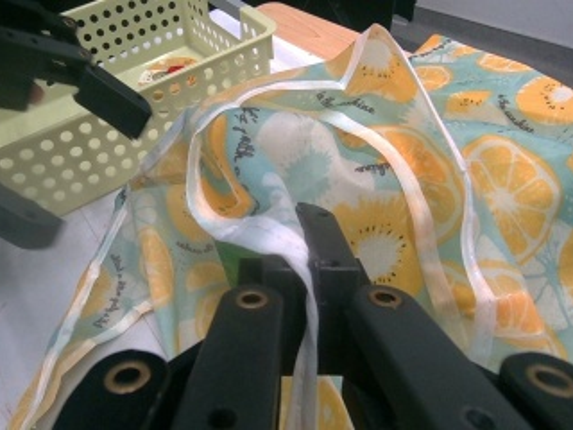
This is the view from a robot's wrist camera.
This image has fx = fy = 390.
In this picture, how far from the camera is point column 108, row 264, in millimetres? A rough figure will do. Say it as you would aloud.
Two hundred fifty-two millimetres.
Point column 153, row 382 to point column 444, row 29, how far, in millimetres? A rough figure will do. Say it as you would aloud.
One thousand nine hundred fifty-five millimetres.
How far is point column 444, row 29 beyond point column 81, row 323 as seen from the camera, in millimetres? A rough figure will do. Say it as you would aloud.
One thousand four hundred fifty-three millimetres.
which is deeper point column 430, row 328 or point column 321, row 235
Point column 321, row 235.
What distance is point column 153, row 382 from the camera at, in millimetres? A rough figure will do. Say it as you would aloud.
Fifty-four millimetres.
